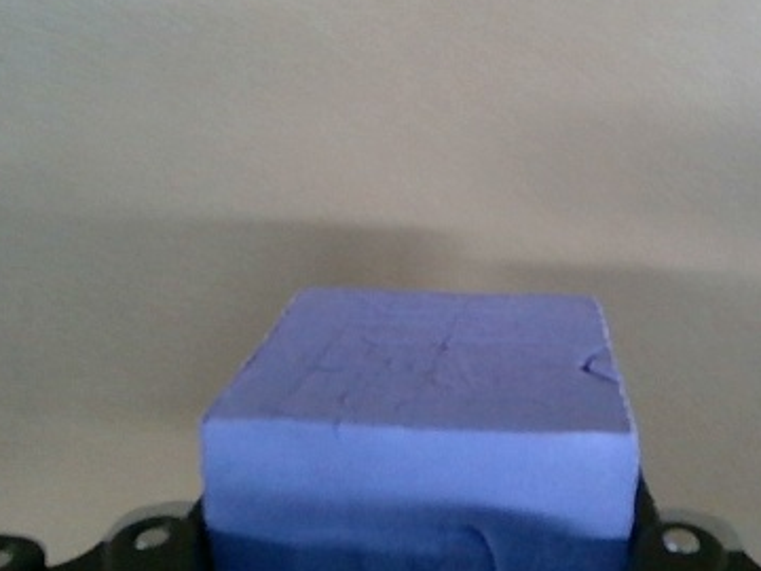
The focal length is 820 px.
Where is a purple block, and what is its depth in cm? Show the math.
Pixel: (421, 455)
Edge pixels: (206, 483), (635, 483)
Size in the image = 635 - 206 = 429 px
Real size: about 5.9 cm
Distance = focal length * real size / size in the image = 820 * 5.9 / 429 = 11.3 cm
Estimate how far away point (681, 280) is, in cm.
23.8
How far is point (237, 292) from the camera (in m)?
0.236
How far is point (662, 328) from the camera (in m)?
0.241
